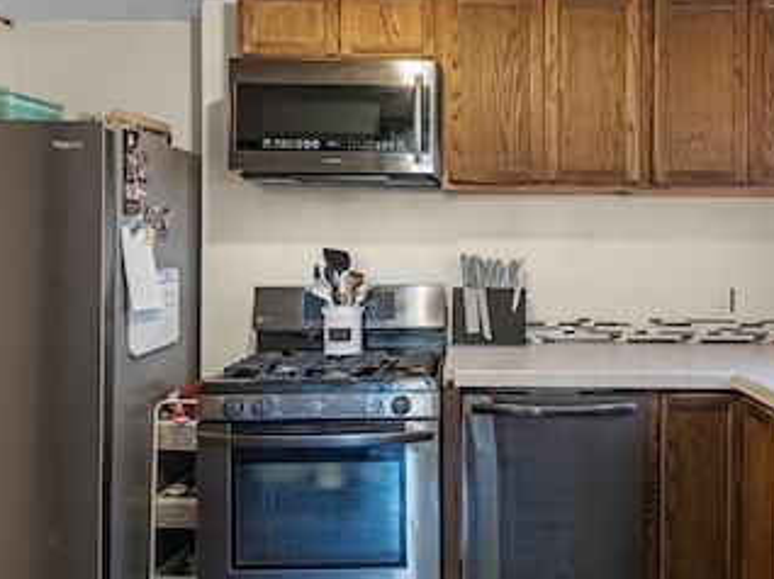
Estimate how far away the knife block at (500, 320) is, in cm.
294.9
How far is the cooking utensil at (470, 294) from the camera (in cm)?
295.9
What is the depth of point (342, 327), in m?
2.80
